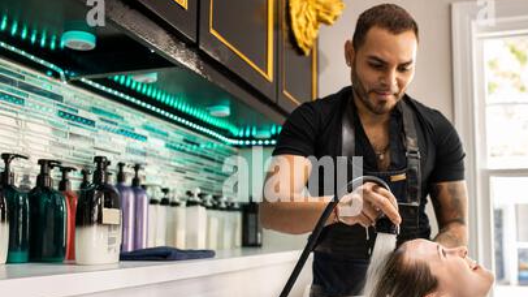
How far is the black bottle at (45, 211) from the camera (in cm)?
118.8
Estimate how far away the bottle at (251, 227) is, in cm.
244.7
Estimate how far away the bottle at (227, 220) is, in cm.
226.8
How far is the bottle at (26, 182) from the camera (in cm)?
126.5
